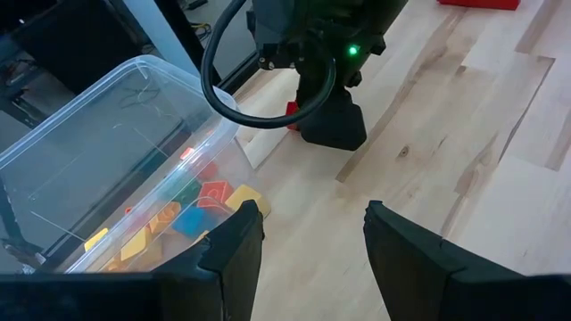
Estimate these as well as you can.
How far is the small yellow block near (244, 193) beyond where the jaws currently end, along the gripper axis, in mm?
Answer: about 177 millimeters
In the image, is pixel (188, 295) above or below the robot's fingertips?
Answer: below
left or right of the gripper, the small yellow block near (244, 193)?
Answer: left
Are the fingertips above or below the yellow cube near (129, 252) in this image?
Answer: above
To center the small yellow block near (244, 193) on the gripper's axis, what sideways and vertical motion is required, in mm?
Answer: left 56 millimeters / down 77 millimeters
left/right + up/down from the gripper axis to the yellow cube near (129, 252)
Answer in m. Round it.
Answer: left 0.13 meters / down 0.08 meters
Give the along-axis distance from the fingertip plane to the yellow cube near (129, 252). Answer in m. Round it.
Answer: about 0.08 meters
